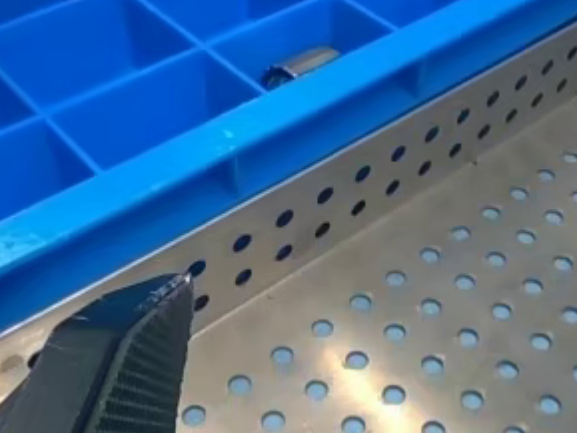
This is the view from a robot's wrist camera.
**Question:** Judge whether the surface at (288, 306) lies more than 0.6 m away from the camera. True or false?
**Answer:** false

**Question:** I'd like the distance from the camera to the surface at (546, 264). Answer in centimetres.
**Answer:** I'd say 26.2 cm.

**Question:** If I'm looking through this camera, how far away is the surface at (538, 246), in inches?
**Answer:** Around 10.6 in.

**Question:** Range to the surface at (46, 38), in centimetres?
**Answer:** Its depth is about 28.5 cm.

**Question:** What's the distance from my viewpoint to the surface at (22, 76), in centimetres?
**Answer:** About 28.6 cm.

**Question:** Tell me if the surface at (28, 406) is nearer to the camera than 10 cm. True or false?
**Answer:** true

